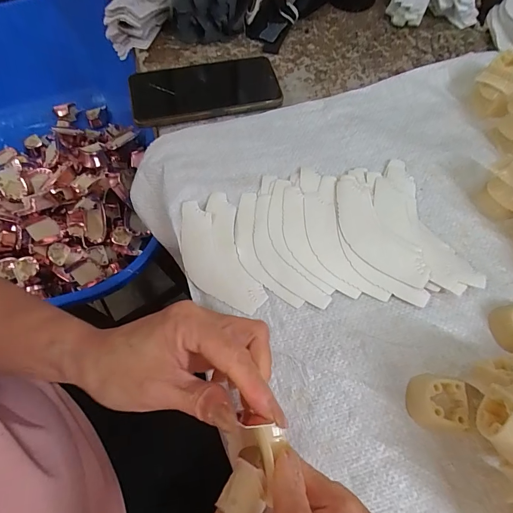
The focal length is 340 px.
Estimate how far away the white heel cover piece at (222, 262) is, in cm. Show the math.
Edge pixels: (209, 197), (253, 314)
Real size across the view ~ 11.1 cm
Apparent size = sqrt((253 - 209)**2 + (314 - 197)**2) = 125 px
Depth = focal length * real size / apparent size = 340 * 11.1 / 125 = 30.2 cm
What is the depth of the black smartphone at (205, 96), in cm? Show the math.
Edge pixels: (130, 103), (277, 80)
Real size across the view ~ 16.5 cm
Apparent size = sqrt((277 - 130)**2 + (103 - 80)**2) = 149 px
Depth = focal length * real size / apparent size = 340 * 16.5 / 149 = 37.7 cm
